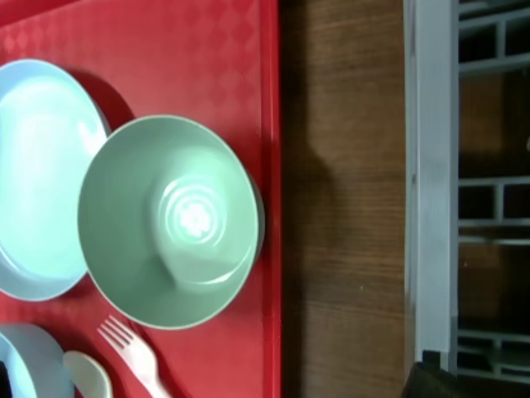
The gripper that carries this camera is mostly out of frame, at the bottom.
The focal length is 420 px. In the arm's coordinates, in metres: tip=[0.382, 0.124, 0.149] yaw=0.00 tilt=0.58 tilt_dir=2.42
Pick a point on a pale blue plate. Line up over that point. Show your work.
Pale blue plate: pixel (31, 132)
Where the gripper would land: (332, 276)
Error right in the picture ≈ -0.240 m
Error up in the picture ≈ 0.098 m
Picture right, in the arm's axes = (cos(yaw), sin(yaw)) = (cos(0.00), sin(0.00)) = (1.000, 0.000)
Picture up, in the arm's axes = (-sin(yaw), cos(yaw)) = (0.000, 1.000)
Move = error right × picture right + error up × picture up = -0.240 × (1.000, 0.000) + 0.098 × (0.000, 1.000) = (-0.240, 0.098) m
New position = tip + move = (0.382, 0.124) + (-0.240, 0.098) = (0.142, 0.222) m
Distance to move = √((-0.240)² + 0.098²) = 0.259 m
Lined up already (within 0.02 m)? 0.259 ≥ 0.02, so no
